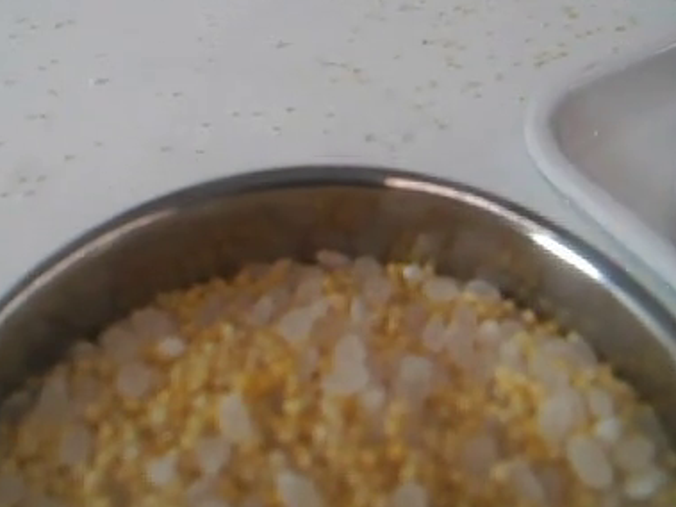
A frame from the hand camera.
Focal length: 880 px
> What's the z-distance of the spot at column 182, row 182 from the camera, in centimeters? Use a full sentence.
The range from the camera to the spot at column 182, row 182 is 23.0 centimeters.
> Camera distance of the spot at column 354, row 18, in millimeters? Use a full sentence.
The camera sees the spot at column 354, row 18 at a depth of 287 millimeters.
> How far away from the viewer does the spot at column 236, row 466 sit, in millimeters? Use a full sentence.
The spot at column 236, row 466 lies at roughly 77 millimeters from the camera.
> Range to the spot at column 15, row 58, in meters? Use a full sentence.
The spot at column 15, row 58 appears at a camera distance of 0.274 meters.
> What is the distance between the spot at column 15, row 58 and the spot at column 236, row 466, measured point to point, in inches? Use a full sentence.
Measured point to point, the spot at column 15, row 58 and the spot at column 236, row 466 are 9.2 inches apart.
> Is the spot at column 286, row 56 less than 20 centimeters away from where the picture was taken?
No
